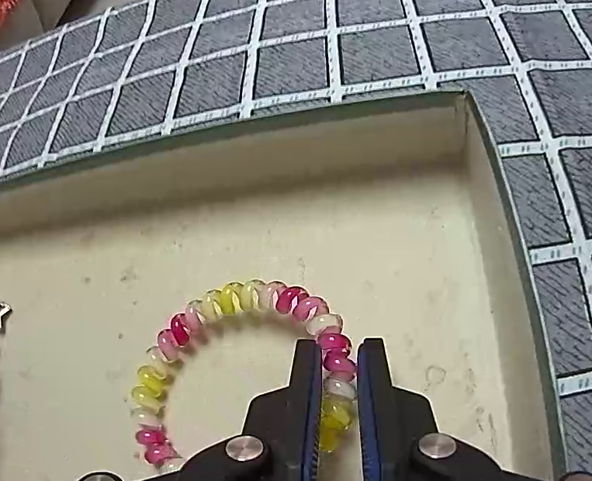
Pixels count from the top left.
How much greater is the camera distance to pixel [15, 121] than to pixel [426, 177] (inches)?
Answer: 4.1
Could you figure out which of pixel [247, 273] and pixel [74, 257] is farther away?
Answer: pixel [74, 257]
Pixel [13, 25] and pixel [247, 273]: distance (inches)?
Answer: 49.1
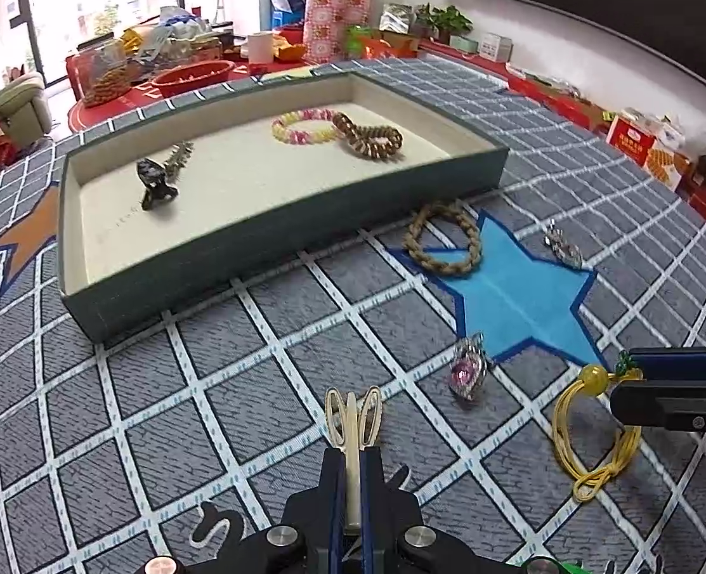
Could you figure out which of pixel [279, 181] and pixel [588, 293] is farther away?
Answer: pixel [279, 181]
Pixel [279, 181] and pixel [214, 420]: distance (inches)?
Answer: 6.8
